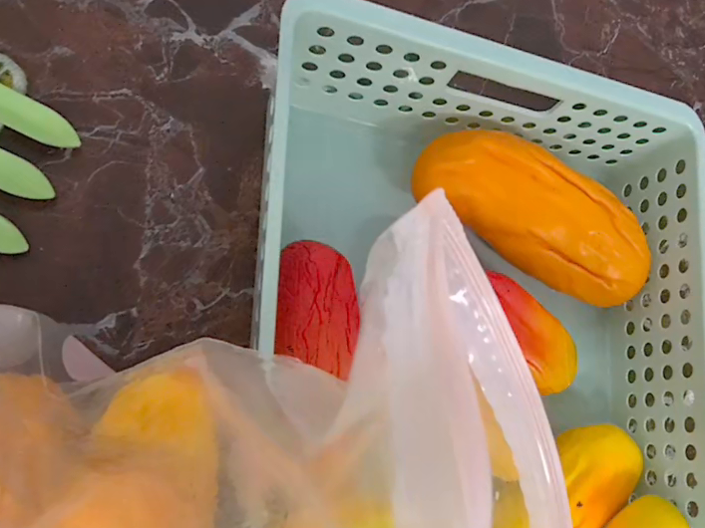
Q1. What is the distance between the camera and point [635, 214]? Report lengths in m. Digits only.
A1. 0.420

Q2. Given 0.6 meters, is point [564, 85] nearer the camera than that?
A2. Yes

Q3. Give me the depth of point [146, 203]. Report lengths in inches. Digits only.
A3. 14.3

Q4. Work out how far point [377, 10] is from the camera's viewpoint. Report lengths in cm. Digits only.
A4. 33.3

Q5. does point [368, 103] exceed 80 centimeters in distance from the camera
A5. No

